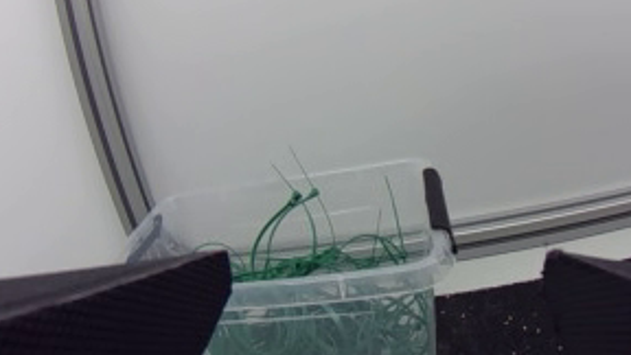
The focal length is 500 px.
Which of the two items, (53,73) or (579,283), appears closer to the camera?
(579,283)

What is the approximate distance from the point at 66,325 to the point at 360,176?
414mm

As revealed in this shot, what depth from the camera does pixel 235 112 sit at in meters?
0.61

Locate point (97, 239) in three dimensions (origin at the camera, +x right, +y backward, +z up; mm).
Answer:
(-279, -589, -83)

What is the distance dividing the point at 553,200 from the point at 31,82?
0.65m

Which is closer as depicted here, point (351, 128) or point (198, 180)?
point (351, 128)

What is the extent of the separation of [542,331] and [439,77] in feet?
1.00

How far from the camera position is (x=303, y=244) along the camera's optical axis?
49.3cm

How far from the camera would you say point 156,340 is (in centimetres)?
8.6

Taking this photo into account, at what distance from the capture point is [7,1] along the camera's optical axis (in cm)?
44.8

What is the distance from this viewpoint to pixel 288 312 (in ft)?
1.10

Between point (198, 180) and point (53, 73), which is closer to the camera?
point (53, 73)

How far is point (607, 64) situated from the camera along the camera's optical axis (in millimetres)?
514

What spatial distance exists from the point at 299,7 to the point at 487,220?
13.62 inches

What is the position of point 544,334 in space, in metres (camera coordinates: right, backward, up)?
(0.210, -0.417, -0.153)

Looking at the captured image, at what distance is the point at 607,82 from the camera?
52.3 cm

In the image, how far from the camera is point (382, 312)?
1.075 feet

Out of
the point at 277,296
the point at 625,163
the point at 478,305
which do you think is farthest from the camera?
the point at 625,163

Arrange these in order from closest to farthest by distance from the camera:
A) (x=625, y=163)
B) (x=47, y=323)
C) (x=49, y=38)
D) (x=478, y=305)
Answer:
(x=47, y=323) < (x=478, y=305) < (x=49, y=38) < (x=625, y=163)

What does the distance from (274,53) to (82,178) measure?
28.7 centimetres

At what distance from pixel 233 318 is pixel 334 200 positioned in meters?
0.17

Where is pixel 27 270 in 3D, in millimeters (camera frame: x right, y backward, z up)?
(-304, -453, -102)

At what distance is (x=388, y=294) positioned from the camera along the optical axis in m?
0.30
